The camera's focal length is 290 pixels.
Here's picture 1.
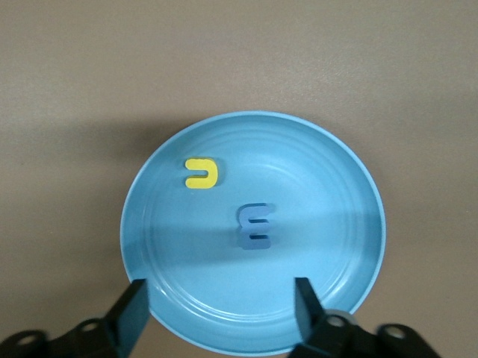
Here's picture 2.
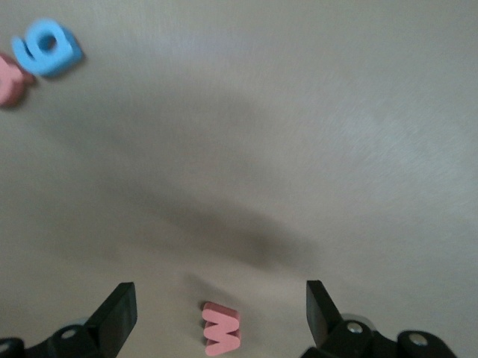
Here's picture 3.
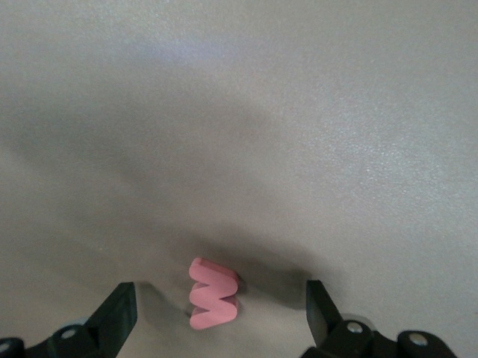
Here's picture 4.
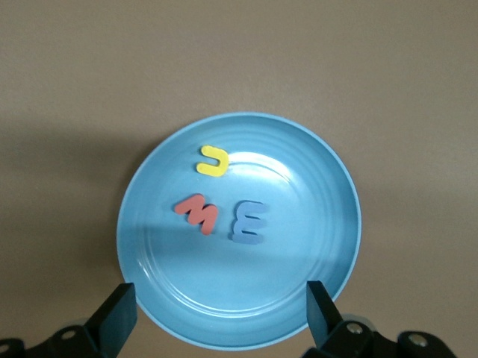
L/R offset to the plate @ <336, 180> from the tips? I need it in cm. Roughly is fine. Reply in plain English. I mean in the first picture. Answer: The off-center distance of the plate @ <336, 180> from the gripper centerline is 8 cm right.
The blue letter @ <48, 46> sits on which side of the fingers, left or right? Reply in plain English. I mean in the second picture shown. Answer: The blue letter @ <48, 46> is positioned to the gripper's left.
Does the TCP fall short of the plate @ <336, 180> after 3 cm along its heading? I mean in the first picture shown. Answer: Yes.
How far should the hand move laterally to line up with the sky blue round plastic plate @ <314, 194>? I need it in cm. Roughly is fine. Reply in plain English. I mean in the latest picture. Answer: The lateral move that lines the hand up with the sky blue round plastic plate @ <314, 194> is 8 cm right.
